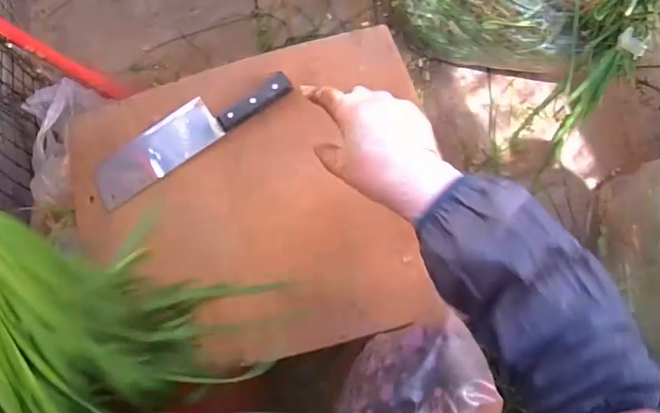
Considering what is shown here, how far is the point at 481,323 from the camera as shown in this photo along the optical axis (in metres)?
0.30

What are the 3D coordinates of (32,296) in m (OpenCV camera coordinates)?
(-0.150, 0.047, 0.202)

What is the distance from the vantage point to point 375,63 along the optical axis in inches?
22.47

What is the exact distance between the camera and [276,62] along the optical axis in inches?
22.18

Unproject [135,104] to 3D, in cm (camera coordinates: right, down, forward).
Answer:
(-24.7, -13.3, 56.0)

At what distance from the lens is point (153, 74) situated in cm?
88.6

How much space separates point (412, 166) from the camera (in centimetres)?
31.1

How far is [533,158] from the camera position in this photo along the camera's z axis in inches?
31.77

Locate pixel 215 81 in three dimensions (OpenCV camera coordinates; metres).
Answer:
(-0.141, -0.158, 0.567)

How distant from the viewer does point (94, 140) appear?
54.9cm

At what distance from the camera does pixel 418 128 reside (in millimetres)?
354

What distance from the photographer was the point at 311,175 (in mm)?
540
